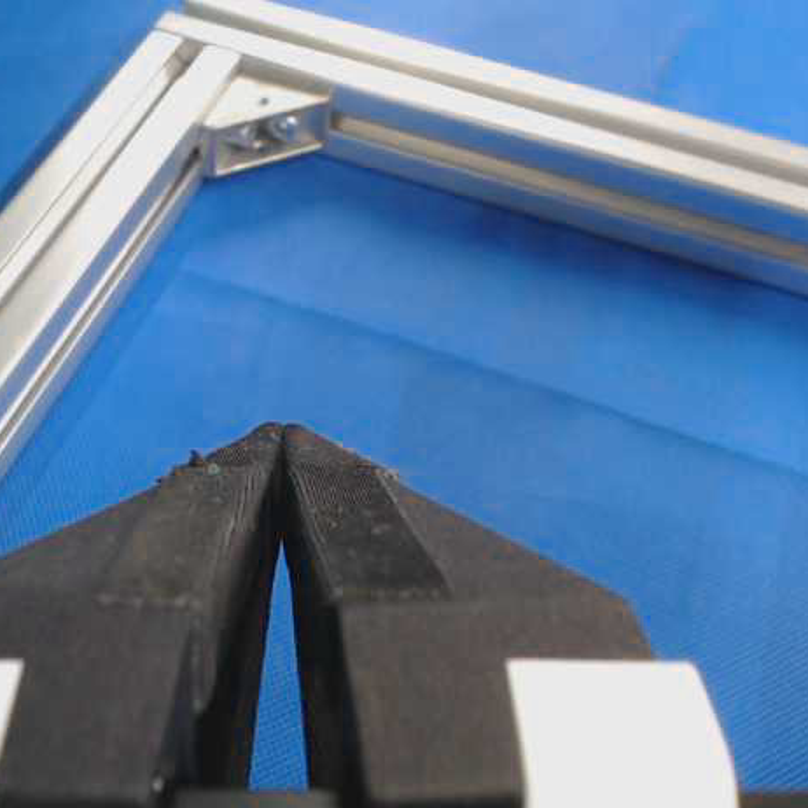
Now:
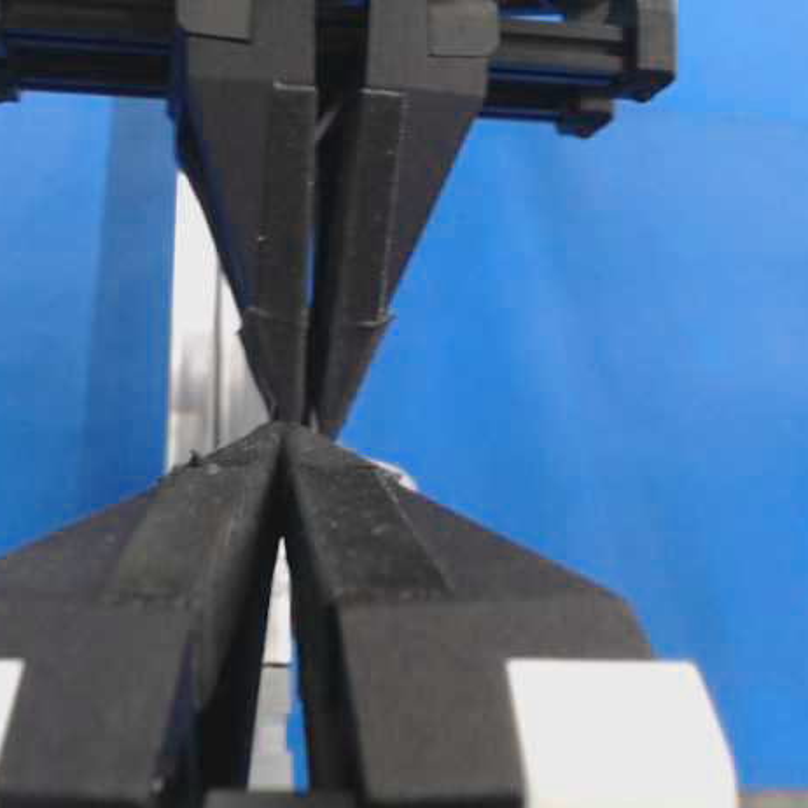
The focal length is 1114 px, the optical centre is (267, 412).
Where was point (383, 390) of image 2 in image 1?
out of view
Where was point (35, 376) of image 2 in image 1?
out of view
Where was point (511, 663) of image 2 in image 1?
on the gripper
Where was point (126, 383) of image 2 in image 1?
out of view
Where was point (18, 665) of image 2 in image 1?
on the gripper
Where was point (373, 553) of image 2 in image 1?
on the gripper
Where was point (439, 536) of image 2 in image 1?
on the gripper
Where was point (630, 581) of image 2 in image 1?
out of view
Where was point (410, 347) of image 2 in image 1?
out of view
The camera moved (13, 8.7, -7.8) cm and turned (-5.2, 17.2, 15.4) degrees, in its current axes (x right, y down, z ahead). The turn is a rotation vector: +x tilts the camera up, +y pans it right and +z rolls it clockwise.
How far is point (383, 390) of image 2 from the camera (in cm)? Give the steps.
In image 1: out of view, so can't triangulate
Estimated depth ≈ 32.1 cm
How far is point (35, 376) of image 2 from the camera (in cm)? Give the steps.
In image 1: out of view, so can't triangulate
Estimated depth ≈ 30.9 cm
